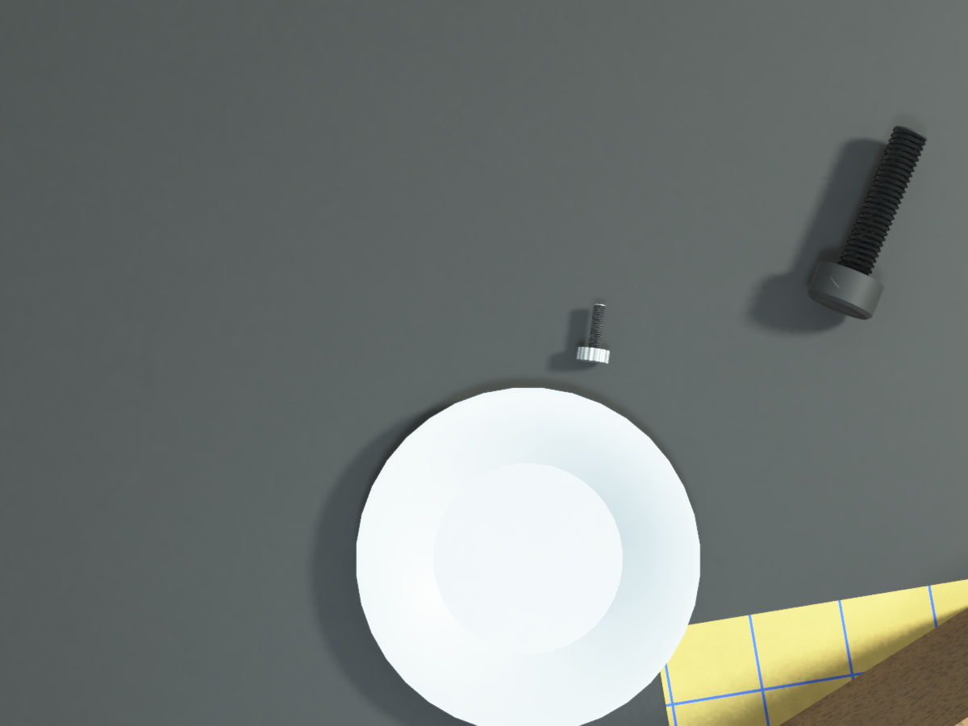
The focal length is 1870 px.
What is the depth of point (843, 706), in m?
0.786
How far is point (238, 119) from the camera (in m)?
0.844
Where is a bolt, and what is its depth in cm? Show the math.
Pixel: (595, 337)
Endpoints: (592, 361), (600, 304)
Apparent size = √((600 − 592)² + (361 − 304)²) = 58 px
Actual size ≈ 2.6 cm
Distance = focal length × actual size / apparent size = 1870 × 2.6 / 58 = 83.8 cm
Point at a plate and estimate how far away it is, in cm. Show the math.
Pixel: (527, 559)
Endpoints: (356, 557), (699, 557)
Apparent size = 699 − 356 = 343 px
Actual size ≈ 14.9 cm
Distance = focal length × actual size / apparent size = 1870 × 14.9 / 343 = 81.2 cm
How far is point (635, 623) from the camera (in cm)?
81.7
